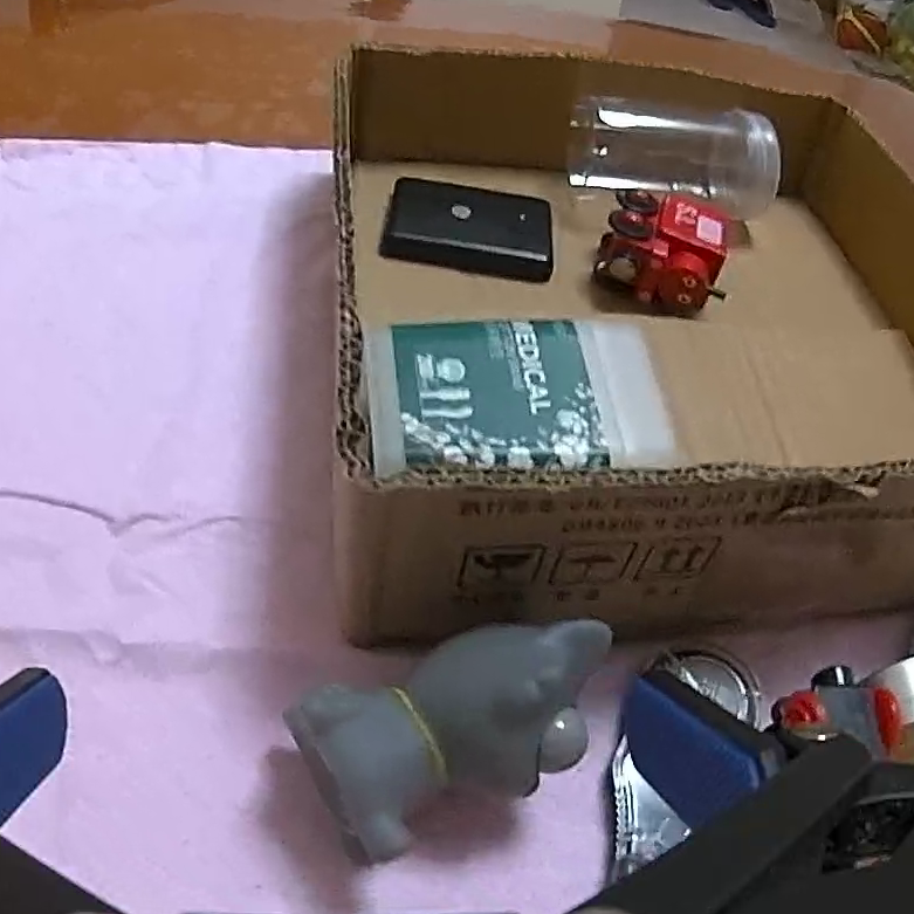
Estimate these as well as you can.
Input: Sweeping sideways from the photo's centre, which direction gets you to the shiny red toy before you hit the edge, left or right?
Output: right
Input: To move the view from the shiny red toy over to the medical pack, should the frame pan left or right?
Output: left
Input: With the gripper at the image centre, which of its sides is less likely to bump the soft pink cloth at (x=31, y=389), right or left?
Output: right
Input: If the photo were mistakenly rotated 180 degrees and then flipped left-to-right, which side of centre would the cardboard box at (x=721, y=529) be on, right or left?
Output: right
